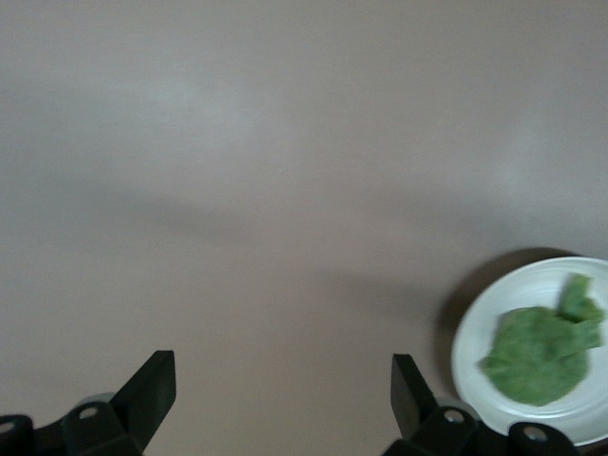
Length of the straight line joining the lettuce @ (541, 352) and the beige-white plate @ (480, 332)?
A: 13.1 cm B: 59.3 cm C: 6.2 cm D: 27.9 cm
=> C: 6.2 cm
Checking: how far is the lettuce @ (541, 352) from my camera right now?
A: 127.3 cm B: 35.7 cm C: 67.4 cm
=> B: 35.7 cm
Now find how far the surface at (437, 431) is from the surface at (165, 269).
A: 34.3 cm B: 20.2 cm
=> A: 34.3 cm
